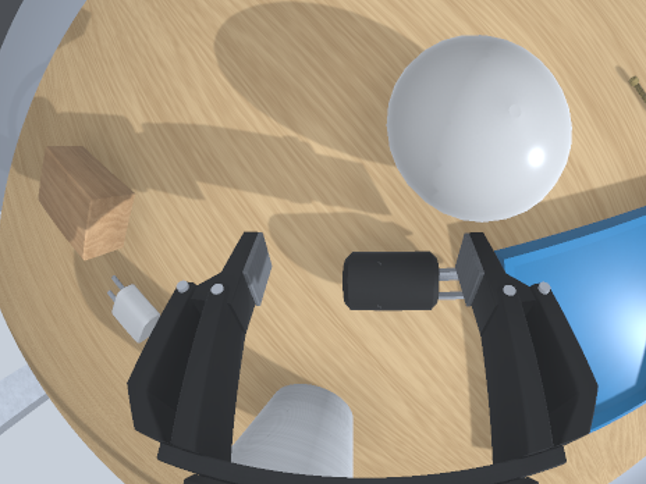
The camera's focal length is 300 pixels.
Of the plug @ <134, 310> and the tray @ <616, 295>, the one nearer the lens is the tray.
Of the ball @ <479, 128> and the point at <351, 273>, the one in front from the camera's view is the ball @ <479, 128>.
Measured point to point, the ball @ <479, 128> and the bolt @ <642, 95> are seventeen centimetres apart.
The bolt @ <642, 95> is at a depth of nine centimetres.
